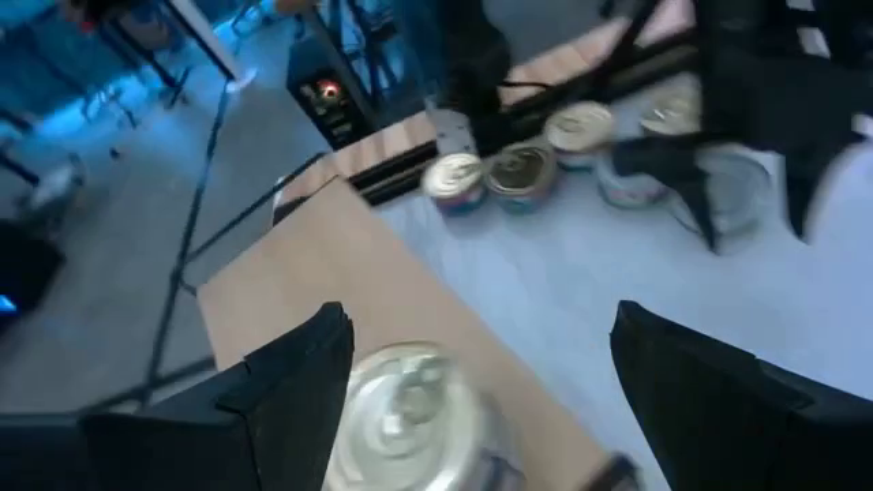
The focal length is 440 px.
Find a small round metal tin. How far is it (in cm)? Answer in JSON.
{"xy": [580, 127], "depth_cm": 52.4}
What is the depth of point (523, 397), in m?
0.264
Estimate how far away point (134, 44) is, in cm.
370.2
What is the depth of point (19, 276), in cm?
270.5
